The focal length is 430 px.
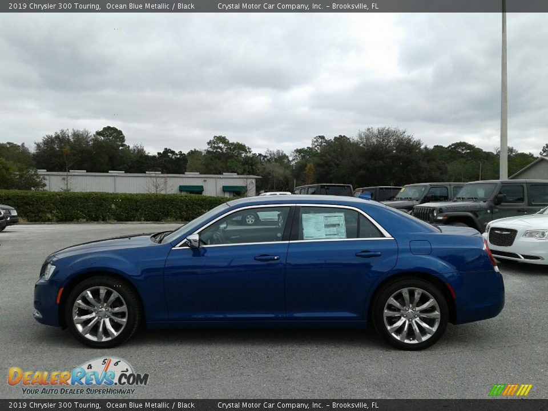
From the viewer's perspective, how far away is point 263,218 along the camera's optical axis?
4.64m

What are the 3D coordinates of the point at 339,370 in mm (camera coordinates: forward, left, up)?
(3879, -586, -1480)

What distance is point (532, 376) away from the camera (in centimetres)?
375

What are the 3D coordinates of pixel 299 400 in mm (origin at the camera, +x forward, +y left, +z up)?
(3332, -195, -1500)

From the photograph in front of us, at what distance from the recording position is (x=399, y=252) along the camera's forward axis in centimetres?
437

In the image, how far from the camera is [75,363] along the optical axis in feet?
13.1

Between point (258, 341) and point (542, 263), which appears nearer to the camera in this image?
point (258, 341)

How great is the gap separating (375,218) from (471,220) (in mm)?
7654

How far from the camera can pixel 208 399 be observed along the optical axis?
3.32 m

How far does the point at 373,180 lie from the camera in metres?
60.0

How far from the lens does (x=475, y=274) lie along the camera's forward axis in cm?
441

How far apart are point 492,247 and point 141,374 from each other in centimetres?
761

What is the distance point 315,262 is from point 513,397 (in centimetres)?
197

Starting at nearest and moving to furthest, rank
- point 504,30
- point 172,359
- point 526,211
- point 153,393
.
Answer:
point 153,393 → point 172,359 → point 526,211 → point 504,30

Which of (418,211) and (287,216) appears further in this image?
(418,211)

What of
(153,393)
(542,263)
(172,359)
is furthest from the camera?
(542,263)

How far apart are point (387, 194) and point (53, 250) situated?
617 inches

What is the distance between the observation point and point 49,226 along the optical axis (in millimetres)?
21078

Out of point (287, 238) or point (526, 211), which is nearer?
point (287, 238)

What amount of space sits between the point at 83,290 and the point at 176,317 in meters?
0.98

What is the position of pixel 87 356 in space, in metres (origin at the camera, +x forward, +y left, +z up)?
(4.17, 1.80, -1.45)

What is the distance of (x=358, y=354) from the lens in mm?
4258

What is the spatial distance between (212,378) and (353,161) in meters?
58.5
